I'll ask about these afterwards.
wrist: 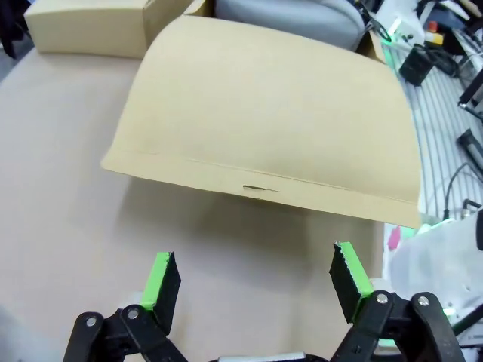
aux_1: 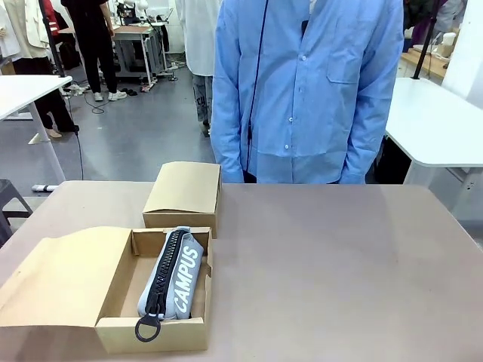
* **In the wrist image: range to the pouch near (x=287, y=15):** 28.9 centimeters.
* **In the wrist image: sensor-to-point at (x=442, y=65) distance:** 71.4 centimeters.
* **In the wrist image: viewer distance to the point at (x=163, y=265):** 11.9 centimeters.
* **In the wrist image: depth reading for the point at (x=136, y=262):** 22.7 centimeters.
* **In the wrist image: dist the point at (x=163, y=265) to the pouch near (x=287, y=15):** 31.3 centimeters.
